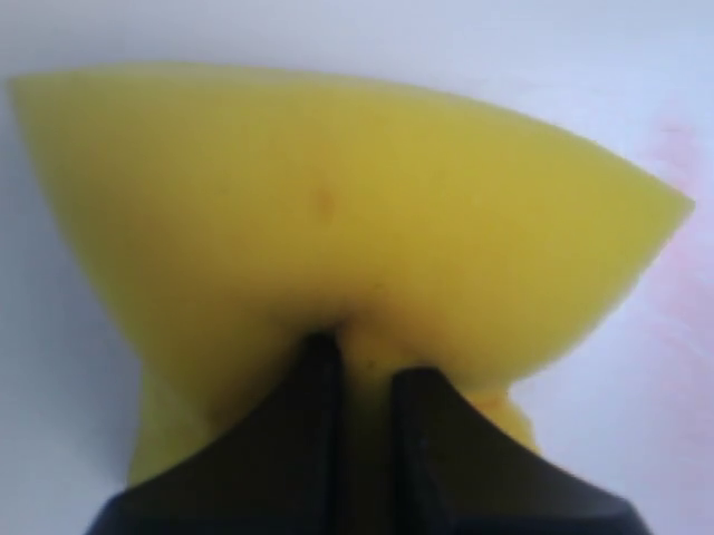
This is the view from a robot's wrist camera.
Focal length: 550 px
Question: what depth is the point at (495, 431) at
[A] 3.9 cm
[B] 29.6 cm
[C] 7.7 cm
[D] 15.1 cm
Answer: C

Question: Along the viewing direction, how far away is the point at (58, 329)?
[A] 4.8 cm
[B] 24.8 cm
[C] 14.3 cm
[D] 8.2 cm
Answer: C

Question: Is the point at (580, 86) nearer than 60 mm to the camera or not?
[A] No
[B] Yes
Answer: A

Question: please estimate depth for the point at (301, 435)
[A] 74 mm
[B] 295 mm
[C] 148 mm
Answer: A

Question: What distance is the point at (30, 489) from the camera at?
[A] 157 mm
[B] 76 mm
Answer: A

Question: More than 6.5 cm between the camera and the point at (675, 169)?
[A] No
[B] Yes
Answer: B

